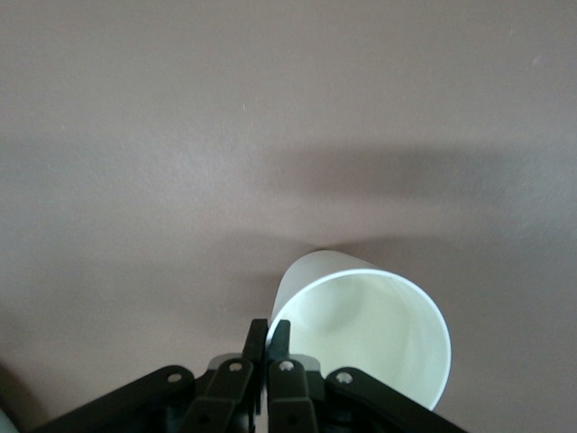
**Judge whether the spot at pixel (x=182, y=414) lies more than 30 centimetres away from the camera. (yes/no)**
No

**Judge whether the spot at pixel (x=326, y=276) lies more than 30 centimetres away from the camera. (yes/no)**
No

**Judge whether the spot at pixel (x=129, y=102) lies more than 10 centimetres away from the camera. (yes/no)**
Yes

**Judge whether the spot at pixel (x=76, y=114) lies more than 57 centimetres away from the camera. (yes/no)**
No

